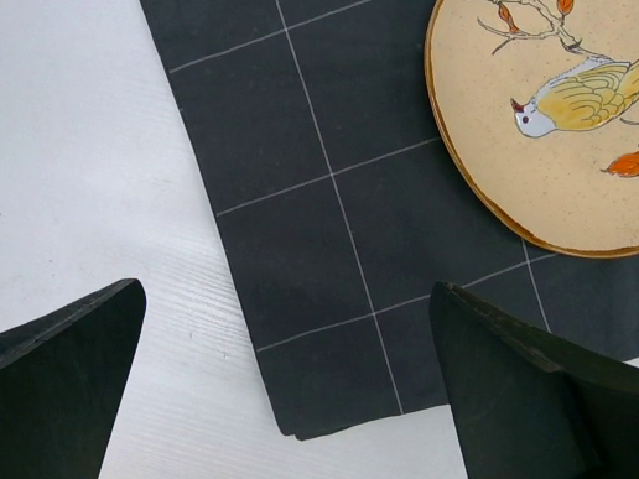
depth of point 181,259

29.5 cm

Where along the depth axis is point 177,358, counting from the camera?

30.3 cm

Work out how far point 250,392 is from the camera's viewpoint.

30.5 cm

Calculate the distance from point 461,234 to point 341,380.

11.5 cm

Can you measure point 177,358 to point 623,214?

27.8 cm

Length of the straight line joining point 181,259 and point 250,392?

9.5 cm

